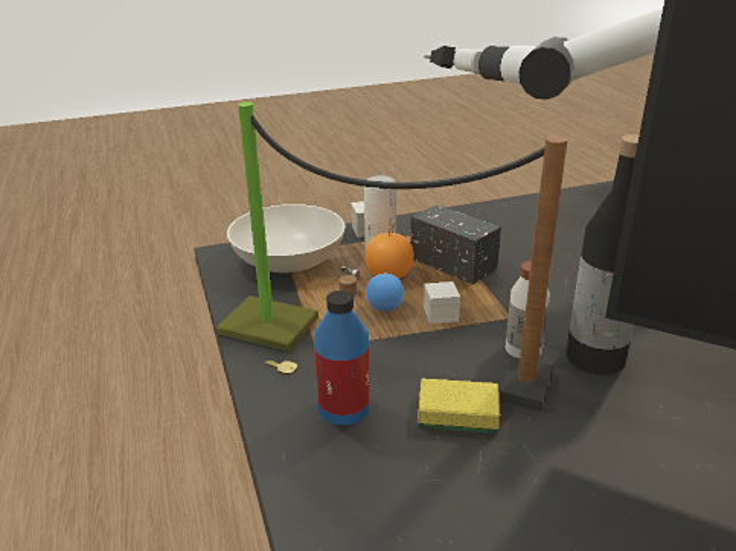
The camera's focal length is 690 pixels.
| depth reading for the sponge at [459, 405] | 31.7 inches. |
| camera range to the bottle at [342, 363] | 30.5 inches. |
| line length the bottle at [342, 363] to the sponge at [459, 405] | 5.8 inches. |
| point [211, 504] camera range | 71.3 inches. |
